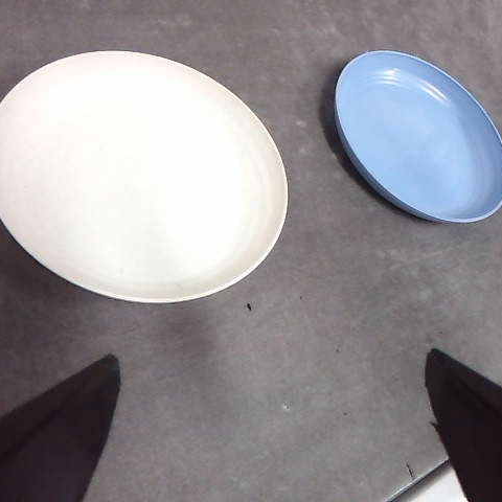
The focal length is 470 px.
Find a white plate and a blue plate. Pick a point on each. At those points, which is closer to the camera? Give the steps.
White plate: at (136, 174), depth ≈ 34.6 cm
Blue plate: at (423, 135), depth ≈ 49.1 cm
Compare the depths: 34.6 < 49.1
Closer to the camera: white plate
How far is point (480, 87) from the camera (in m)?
0.58
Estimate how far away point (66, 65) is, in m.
0.34
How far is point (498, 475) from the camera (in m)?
0.09
